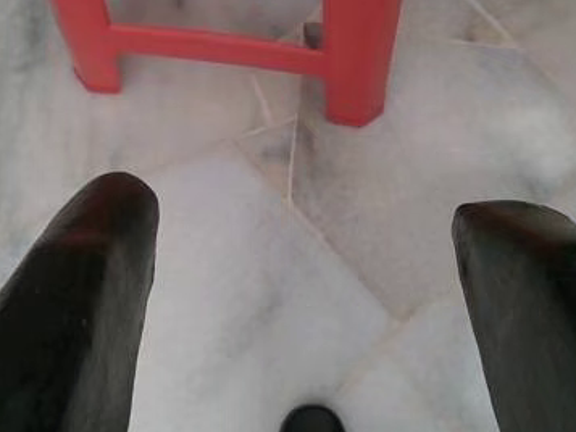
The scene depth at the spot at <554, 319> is 7.2 cm.
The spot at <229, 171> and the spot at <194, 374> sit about 21.0 cm from each other.
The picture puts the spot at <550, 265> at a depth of 7.7 cm.
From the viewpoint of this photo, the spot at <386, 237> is 68.4 cm away.
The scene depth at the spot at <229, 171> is 69.5 cm.
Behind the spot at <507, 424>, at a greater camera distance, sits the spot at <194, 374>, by 57.0 cm.
